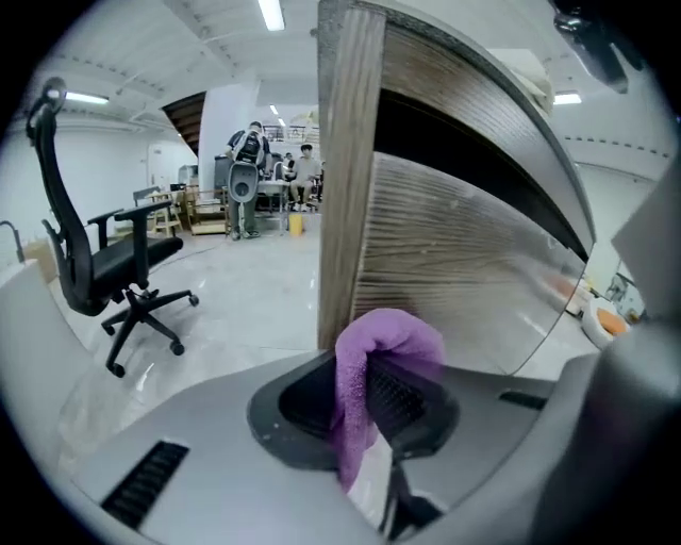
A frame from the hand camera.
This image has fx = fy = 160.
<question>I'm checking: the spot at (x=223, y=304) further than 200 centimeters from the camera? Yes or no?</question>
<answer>no</answer>
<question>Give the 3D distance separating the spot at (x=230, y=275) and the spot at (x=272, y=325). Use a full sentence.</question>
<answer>Between the spot at (x=230, y=275) and the spot at (x=272, y=325), the distance is 71.2 centimeters.</answer>
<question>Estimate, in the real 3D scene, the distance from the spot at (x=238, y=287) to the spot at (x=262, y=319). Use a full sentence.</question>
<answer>The distance from the spot at (x=238, y=287) to the spot at (x=262, y=319) is 40.0 centimeters.</answer>
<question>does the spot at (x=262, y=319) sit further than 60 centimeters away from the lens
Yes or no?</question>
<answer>yes</answer>
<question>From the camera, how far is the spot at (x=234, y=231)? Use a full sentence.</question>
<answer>Measured from the camera, the spot at (x=234, y=231) is 193.4 centimeters away.</answer>
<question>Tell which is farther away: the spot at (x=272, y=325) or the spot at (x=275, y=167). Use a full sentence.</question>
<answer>As for the spot at (x=272, y=325) and the spot at (x=275, y=167), the farther away is the spot at (x=275, y=167).</answer>
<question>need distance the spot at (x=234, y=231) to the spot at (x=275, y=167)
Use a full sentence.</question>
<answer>distance from the spot at (x=234, y=231) to the spot at (x=275, y=167) is roughly 116.7 centimeters</answer>
